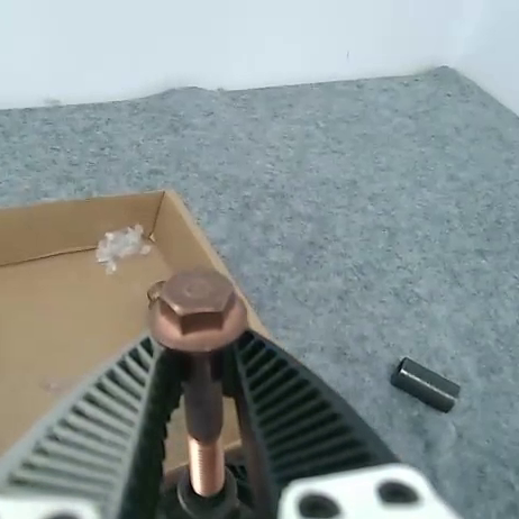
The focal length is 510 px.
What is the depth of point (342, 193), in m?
0.417
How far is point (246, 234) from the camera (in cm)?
35.8
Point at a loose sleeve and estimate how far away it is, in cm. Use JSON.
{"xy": [426, 385], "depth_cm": 28.7}
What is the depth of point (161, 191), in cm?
30.6
